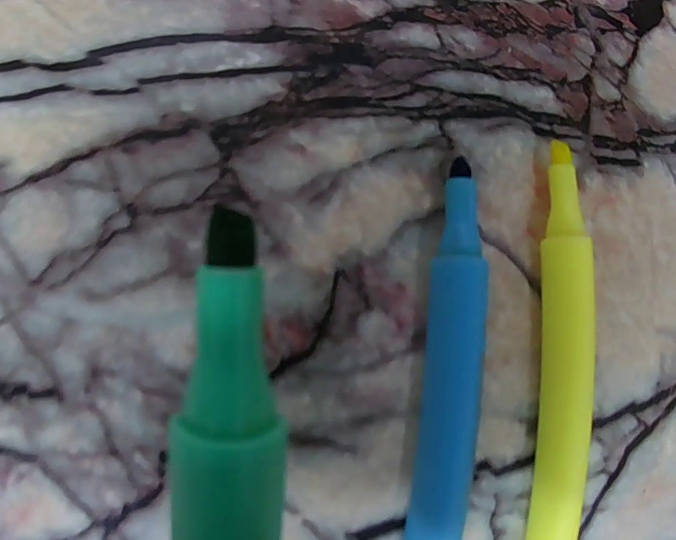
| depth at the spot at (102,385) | 5 inches. |
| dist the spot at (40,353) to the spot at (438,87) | 5 inches. |
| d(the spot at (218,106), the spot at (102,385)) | 3 inches. |
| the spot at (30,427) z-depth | 5 inches. |
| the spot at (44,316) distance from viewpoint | 5 inches. |
